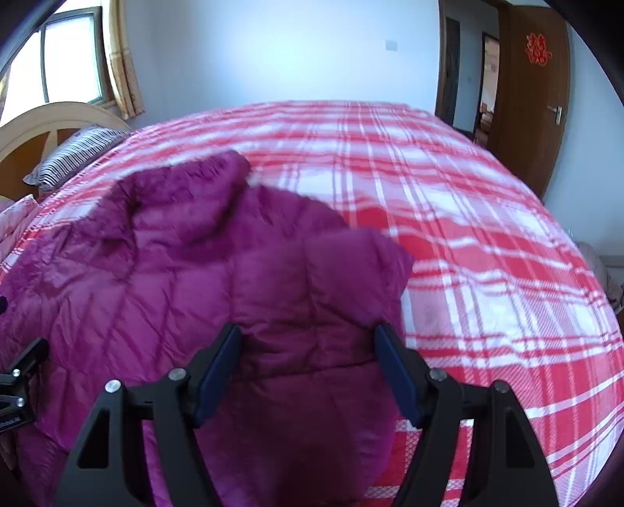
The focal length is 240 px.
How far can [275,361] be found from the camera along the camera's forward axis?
100 mm

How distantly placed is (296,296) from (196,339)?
6.6cm

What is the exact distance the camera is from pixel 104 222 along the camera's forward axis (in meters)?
0.199

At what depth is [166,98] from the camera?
148.5cm

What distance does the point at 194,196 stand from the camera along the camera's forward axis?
0.812 ft

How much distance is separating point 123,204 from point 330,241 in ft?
0.877

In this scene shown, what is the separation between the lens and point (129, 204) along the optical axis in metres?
0.247

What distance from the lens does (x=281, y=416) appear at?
0.086 meters

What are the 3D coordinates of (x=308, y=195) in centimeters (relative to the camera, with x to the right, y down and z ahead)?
(0.4, -7.6, 25.3)

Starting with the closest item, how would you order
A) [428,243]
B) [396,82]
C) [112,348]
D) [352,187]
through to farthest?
[112,348]
[428,243]
[352,187]
[396,82]

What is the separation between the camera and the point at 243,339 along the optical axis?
4.15 inches

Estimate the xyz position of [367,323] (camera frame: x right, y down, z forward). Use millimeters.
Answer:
(29, 28, 107)

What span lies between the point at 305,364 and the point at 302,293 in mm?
34

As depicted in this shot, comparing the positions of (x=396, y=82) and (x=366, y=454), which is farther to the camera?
(x=396, y=82)

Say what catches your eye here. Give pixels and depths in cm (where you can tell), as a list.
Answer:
- headboard (42, 121)
- collar (183, 183): 25.9 cm
- bed (448, 203): 24.0 cm

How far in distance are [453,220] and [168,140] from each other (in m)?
0.778

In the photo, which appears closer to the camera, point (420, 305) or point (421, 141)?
point (420, 305)

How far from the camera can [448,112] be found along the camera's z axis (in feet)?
7.923
